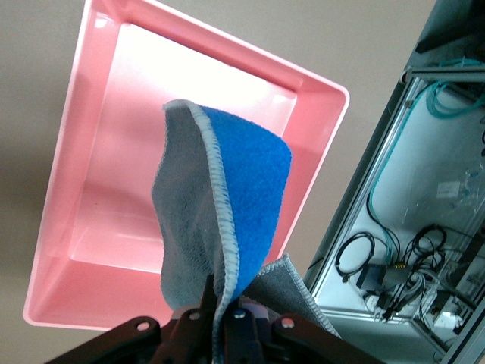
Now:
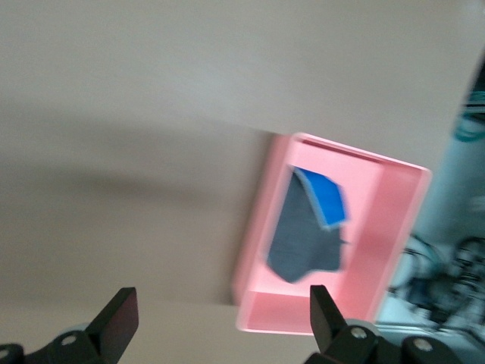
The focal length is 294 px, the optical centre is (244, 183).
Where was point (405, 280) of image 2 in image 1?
[358, 265]
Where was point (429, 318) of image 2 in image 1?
[377, 305]
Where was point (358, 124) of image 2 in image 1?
[264, 25]
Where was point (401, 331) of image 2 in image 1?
[345, 317]
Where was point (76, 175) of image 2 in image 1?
out of view
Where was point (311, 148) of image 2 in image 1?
[184, 51]
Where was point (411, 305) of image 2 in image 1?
[360, 291]
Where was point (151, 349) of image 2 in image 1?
out of view
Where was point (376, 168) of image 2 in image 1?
[290, 100]
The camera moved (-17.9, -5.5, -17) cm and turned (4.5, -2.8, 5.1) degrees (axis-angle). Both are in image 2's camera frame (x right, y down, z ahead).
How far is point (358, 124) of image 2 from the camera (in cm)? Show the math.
Match in image 1: (264, 25)
Lens distortion: small
Corrected for the turn = (264, 25) rotated by (-4.5, 2.8, -5.1) degrees = (265, 51)
Shift in x = 265 - 358 = -93 px
Pixels from centre = 265 - 244 = 21 px
Depth = (focal length * move right - pixels from centre * move ahead) / shift = (294 * (-17.9) - 21 * (-17)) / (-93) = (-5262.6 - (-357)) / (-93) = -4905.6 / (-93) = 52.7 cm
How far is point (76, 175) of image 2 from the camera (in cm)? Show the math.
Match in image 1: out of view, so can't triangulate
Estimated depth: about 44.3 cm
